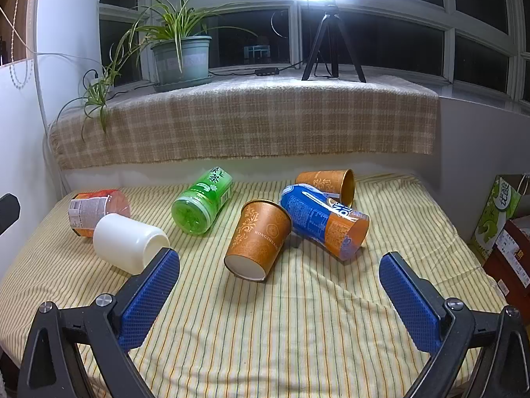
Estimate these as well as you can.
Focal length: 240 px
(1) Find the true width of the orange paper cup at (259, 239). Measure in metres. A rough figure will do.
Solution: I'd put it at 0.06 m.
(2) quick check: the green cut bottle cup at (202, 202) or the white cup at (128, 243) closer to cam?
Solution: I'd say the white cup.
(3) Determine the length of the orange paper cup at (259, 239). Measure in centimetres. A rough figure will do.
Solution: Roughly 10 cm at its longest.
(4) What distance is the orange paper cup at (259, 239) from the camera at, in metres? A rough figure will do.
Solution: Estimated at 0.27 m.
